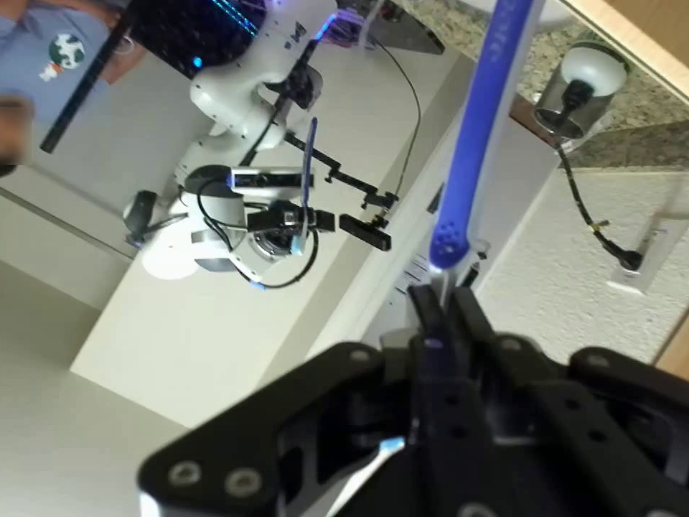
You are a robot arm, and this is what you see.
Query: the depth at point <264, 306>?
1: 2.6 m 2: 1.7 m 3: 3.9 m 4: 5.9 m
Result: 1: 2.6 m
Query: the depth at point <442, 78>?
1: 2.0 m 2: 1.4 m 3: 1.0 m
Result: 1: 2.0 m
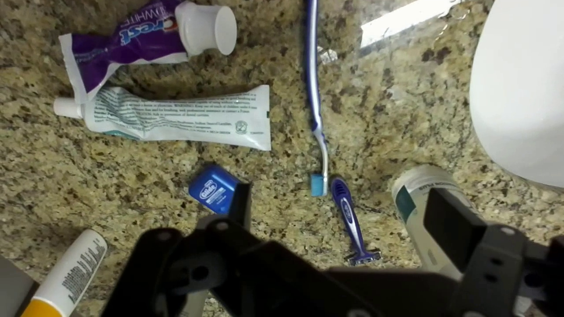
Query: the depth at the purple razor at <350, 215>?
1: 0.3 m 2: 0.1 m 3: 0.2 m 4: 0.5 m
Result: 1: 0.3 m
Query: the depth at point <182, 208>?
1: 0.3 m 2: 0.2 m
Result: 1: 0.3 m
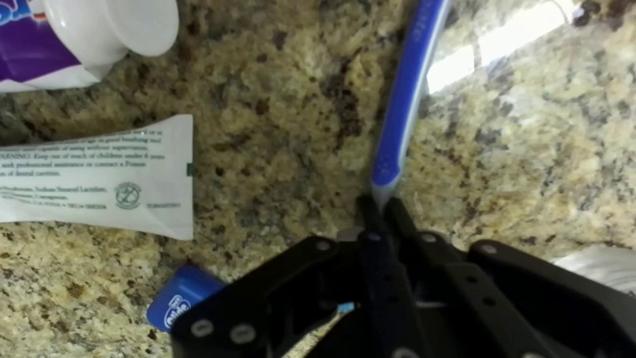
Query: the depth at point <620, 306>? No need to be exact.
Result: 0.1 m
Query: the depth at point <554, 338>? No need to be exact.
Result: 0.1 m
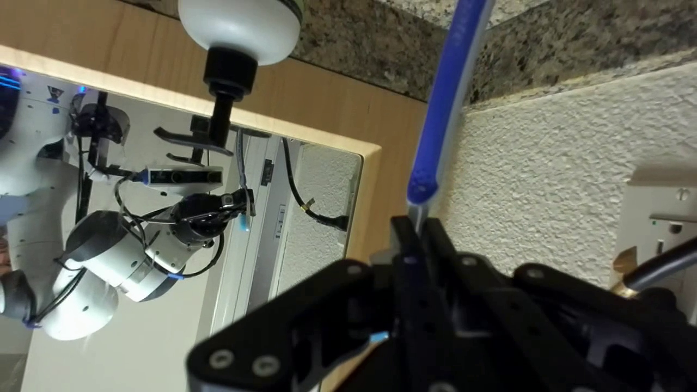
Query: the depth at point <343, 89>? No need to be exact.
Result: 0.4 m
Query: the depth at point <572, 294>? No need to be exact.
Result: 0.1 m
